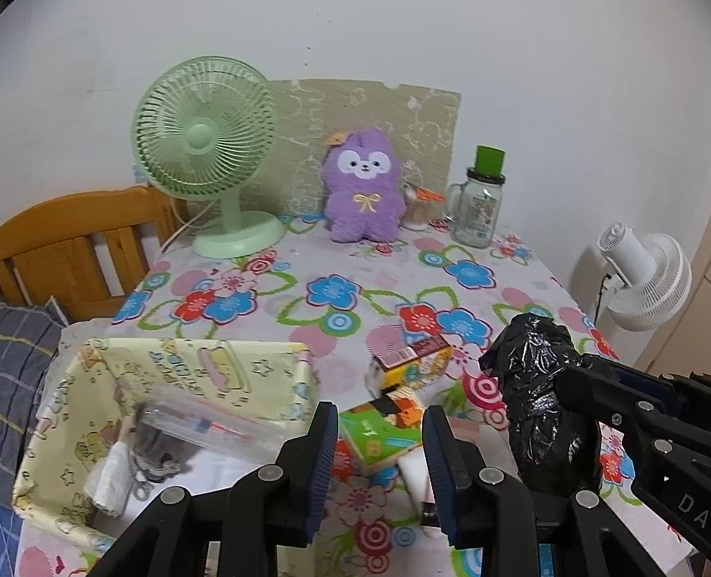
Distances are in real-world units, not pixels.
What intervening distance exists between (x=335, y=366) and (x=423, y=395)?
0.094m

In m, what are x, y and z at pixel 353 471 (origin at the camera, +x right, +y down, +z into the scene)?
(-0.003, 0.144, 0.231)

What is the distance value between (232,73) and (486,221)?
475 mm

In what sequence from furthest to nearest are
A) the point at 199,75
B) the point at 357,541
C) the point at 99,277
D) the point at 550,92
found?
the point at 99,277, the point at 550,92, the point at 199,75, the point at 357,541

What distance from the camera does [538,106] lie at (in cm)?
56.1

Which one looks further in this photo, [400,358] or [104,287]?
[104,287]

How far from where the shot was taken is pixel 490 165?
50.7 centimetres

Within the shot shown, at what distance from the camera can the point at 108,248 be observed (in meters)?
0.637

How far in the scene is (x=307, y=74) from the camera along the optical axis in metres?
0.525

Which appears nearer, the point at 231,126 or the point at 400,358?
the point at 400,358

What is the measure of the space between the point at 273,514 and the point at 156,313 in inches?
16.46

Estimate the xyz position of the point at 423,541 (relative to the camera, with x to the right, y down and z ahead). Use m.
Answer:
(0.047, 0.180, 0.181)

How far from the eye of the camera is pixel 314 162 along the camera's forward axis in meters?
0.626

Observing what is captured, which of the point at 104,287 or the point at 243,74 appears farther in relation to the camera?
the point at 104,287

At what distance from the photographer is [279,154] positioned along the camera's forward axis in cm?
61.1

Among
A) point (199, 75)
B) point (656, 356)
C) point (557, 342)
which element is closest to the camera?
point (557, 342)

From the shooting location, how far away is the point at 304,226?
626 mm

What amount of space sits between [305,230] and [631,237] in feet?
2.418

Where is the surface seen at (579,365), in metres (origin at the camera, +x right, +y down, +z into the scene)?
(0.108, 0.034, 0.128)

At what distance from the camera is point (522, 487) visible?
6.3 cm

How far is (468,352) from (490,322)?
7.5 centimetres

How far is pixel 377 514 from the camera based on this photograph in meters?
0.200

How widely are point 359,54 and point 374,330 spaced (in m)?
0.514
